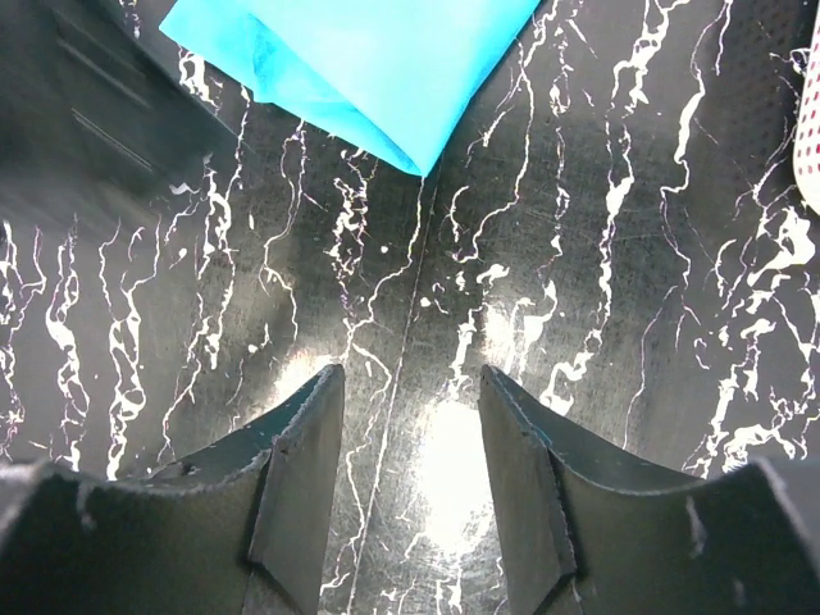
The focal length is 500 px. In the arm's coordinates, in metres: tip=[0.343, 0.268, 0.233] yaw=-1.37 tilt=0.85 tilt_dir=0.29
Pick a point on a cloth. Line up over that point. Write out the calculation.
Cloth: pixel (386, 73)
Going straight down, the gripper lands at: (444, 331)
Error right in the image ≈ -0.034 m
Error up in the image ≈ 0.168 m
Image right, in the arm's axes = (cos(yaw), sin(yaw)) = (cos(-1.37), sin(-1.37)) = (0.199, -0.980)
Image up, in the arm's axes = (-sin(yaw), cos(yaw)) = (0.980, 0.199)
Move = error right × image right + error up × image up = -0.034 × (0.199, -0.980) + 0.168 × (0.980, 0.199) = (0.158, 0.067) m
New position = tip + move = (0.343, 0.268) + (0.158, 0.067) = (0.501, 0.335) m
Distance to move = √(0.158² + 0.067²) = 0.172 m
Lined up before the move (within 0.02 m)? 0.172 ≥ 0.02, so no
